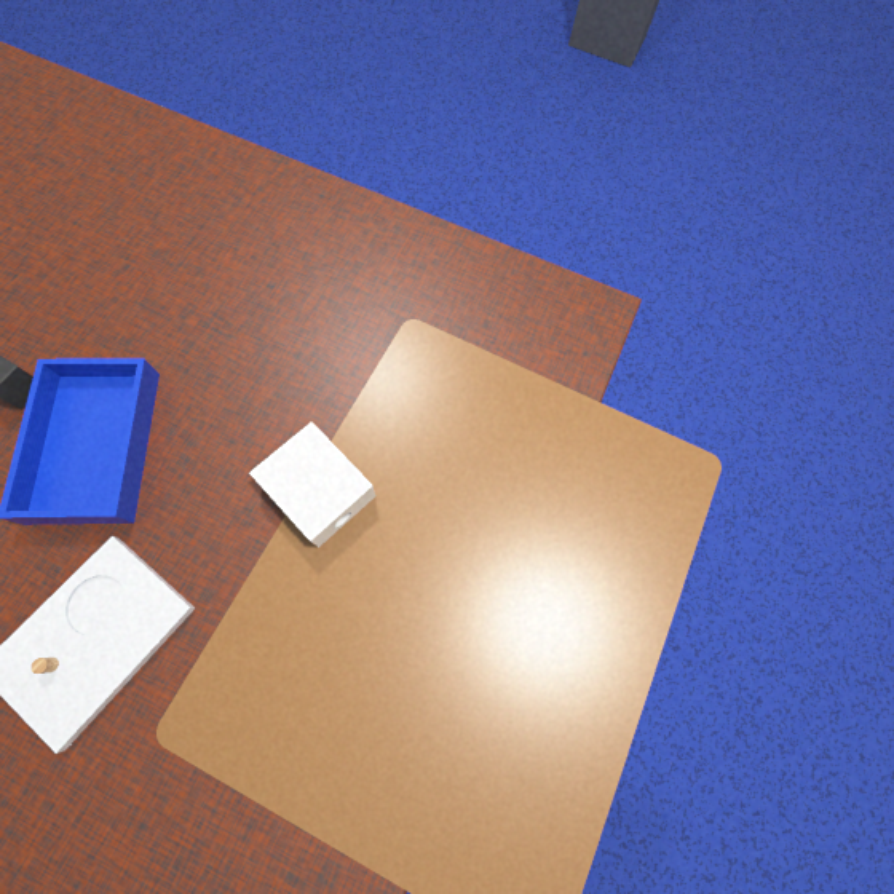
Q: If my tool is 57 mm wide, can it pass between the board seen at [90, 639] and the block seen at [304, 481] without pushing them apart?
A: Yes
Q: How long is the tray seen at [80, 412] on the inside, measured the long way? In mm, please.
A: 125
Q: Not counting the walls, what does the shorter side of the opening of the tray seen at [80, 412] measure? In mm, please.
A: 77
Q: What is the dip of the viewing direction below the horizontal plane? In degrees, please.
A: 71
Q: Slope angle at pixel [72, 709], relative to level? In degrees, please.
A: 0
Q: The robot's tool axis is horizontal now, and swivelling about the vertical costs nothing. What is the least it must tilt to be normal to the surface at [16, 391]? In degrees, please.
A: 0
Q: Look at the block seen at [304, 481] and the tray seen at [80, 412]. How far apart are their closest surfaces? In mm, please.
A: 99
